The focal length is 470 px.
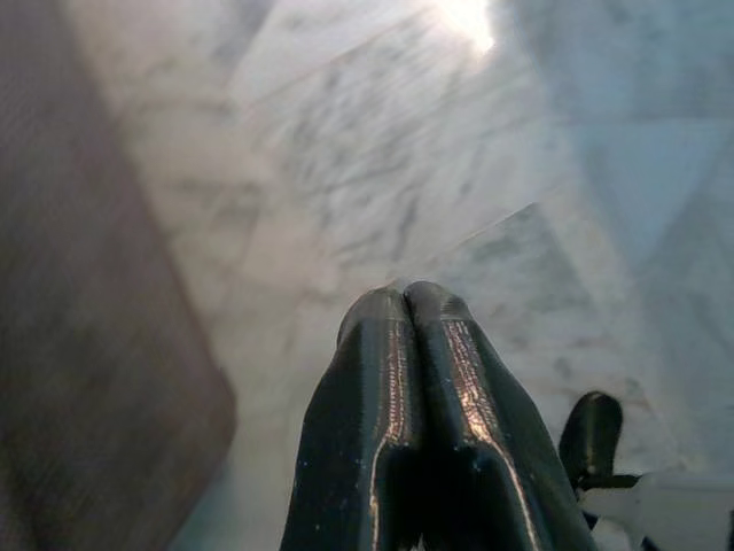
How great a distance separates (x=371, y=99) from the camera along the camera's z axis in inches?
25.90

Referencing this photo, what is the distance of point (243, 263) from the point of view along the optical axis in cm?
64.9

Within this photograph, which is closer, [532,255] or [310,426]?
[310,426]

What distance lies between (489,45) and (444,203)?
239 millimetres

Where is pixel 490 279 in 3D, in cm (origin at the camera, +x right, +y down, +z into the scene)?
(16.4, 0.5, 64.7)

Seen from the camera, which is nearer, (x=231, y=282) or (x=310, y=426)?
(x=310, y=426)

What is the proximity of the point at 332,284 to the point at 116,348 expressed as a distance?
14.83 inches

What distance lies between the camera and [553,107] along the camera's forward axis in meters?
0.659

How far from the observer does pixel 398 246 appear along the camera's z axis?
0.649 m

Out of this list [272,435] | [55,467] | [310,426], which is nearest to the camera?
[310,426]

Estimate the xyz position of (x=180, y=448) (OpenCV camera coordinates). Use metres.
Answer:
(-0.132, 0.118, 0.315)

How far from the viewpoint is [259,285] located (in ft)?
2.123

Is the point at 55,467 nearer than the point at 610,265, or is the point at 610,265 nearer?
the point at 55,467

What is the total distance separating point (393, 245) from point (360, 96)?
21.7cm

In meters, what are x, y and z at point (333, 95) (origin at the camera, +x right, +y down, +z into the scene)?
(-0.056, -0.256, 0.658)

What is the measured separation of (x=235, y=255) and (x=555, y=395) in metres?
0.487

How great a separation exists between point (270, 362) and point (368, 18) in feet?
1.667

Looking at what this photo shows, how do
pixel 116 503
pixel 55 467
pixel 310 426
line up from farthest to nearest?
pixel 116 503, pixel 55 467, pixel 310 426

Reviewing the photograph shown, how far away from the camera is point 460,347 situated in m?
0.070

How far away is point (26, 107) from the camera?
0.321 metres

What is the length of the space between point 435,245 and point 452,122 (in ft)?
0.581

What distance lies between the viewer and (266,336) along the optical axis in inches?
25.35

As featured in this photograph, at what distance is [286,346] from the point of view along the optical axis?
64.4cm
